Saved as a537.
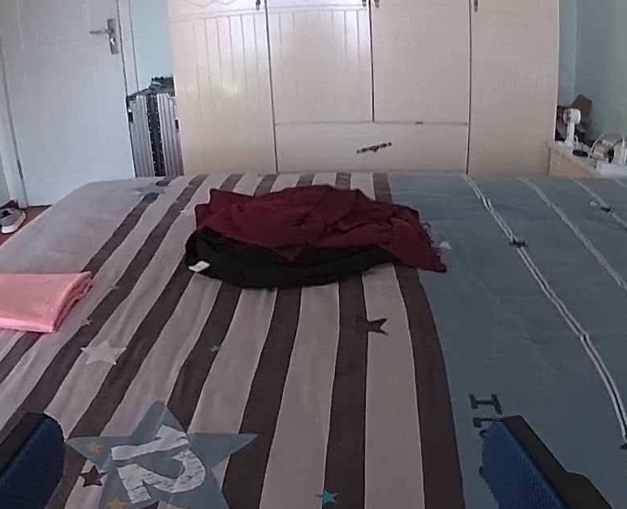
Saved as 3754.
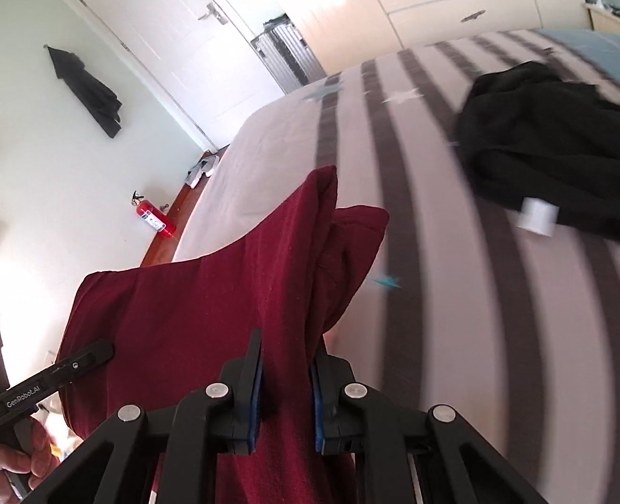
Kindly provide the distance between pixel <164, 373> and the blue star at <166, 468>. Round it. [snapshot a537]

Around 17 centimeters.

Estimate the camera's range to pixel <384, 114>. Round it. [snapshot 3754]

Somewhere near 43 centimeters.

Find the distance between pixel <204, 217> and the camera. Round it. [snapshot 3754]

I'd say 53 centimeters.

